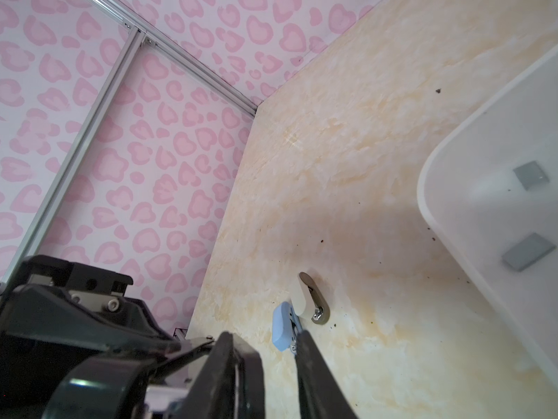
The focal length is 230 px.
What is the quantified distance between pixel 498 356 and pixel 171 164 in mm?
754

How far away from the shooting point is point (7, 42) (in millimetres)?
500

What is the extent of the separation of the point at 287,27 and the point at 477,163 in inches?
21.56

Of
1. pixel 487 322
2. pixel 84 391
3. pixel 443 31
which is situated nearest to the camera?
pixel 84 391

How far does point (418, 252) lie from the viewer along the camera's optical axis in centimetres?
24.6

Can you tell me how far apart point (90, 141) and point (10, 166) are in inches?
6.48

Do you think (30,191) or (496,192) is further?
(30,191)

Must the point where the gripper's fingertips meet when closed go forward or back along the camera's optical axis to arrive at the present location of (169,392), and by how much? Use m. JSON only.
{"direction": "back", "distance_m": 0.018}

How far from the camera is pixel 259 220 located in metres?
0.52

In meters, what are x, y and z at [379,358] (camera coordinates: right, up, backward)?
(0.098, -0.137, -0.238)

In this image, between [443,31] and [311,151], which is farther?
[311,151]

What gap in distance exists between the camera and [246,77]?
29.62 inches

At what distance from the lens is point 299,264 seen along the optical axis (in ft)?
1.22

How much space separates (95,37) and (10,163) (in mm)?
371

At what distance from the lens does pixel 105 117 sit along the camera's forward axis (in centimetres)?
60.7

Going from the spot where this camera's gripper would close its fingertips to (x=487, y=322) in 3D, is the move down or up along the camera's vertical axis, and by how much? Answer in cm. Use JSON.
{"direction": "down", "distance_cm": 3.0}

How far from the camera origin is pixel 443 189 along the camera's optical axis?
0.671ft

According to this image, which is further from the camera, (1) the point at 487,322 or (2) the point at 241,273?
(2) the point at 241,273

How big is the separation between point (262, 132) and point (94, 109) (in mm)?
444

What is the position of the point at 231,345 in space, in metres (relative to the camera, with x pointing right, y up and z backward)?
(-0.018, -0.046, -0.084)

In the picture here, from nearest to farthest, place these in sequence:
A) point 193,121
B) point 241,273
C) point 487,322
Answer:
point 487,322 < point 241,273 < point 193,121

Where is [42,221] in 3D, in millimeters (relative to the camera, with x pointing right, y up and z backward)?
(-549, -26, -506)

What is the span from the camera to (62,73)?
555mm

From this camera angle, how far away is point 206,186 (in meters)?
0.77

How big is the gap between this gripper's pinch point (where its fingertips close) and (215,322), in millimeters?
476

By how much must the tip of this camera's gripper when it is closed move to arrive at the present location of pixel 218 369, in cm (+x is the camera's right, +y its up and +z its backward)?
(-1.1, 0.4, 2.3)

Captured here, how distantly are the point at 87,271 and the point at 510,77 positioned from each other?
0.39 m
